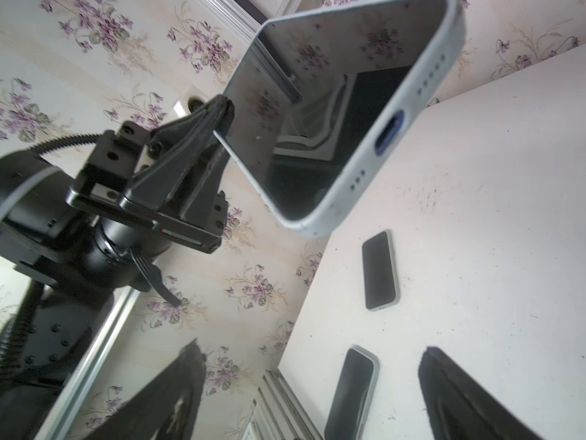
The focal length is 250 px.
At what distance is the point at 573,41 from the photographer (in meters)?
0.364

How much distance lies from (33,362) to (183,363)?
212 mm

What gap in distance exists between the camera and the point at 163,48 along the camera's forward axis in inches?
23.01

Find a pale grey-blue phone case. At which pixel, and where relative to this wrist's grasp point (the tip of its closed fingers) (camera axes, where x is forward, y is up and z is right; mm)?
(421,103), offset (-32, 78, 28)

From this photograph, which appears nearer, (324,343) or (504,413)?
(504,413)

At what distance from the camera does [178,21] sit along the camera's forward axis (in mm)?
593

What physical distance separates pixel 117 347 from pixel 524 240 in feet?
2.508

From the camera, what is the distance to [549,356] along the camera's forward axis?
246 millimetres

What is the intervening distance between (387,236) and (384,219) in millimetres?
56

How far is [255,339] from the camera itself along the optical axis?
68.8cm

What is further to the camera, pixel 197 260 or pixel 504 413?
pixel 197 260

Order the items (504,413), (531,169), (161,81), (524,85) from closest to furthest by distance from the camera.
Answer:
(504,413) < (531,169) < (524,85) < (161,81)

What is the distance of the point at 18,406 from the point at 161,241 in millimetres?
158

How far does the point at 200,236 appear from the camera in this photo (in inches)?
7.71

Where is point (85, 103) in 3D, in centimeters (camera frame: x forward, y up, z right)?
(53.3, 22.3, -42.0)

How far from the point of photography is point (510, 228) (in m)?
0.327

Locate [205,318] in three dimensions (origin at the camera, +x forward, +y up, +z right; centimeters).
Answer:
(63.6, -23.0, -21.6)

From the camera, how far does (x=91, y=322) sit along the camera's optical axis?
219 mm
